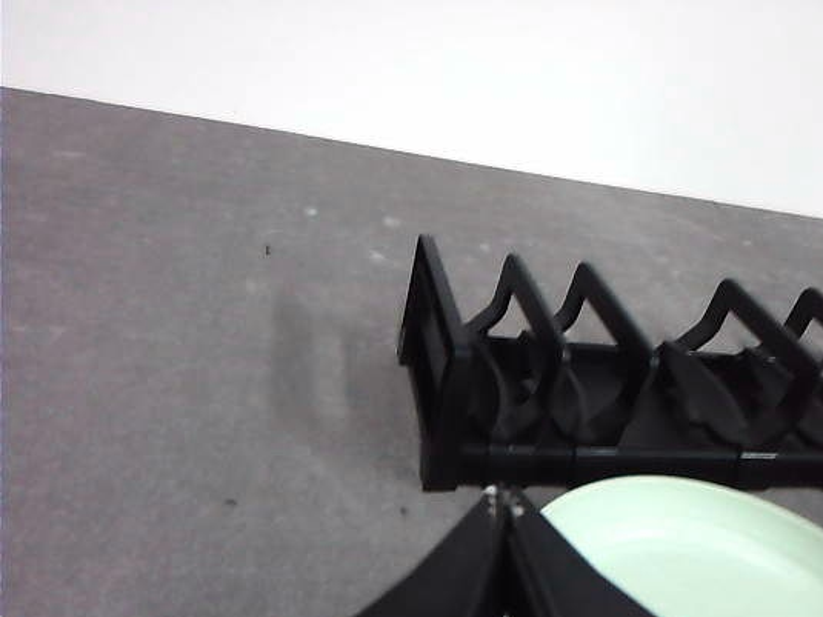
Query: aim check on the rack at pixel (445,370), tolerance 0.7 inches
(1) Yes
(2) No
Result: 2
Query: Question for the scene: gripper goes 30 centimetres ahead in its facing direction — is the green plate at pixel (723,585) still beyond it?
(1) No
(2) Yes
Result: 1
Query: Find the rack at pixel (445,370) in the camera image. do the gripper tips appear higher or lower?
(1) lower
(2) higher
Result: 1
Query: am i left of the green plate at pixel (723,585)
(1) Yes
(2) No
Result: 1
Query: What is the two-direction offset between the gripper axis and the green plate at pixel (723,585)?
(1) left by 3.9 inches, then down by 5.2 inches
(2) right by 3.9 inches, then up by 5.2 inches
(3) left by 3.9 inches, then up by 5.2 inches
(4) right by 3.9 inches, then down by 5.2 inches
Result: 4
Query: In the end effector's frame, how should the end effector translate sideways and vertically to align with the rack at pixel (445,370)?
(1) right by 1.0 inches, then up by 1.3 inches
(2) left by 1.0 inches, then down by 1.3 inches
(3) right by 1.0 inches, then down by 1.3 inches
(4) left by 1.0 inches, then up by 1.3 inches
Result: 2
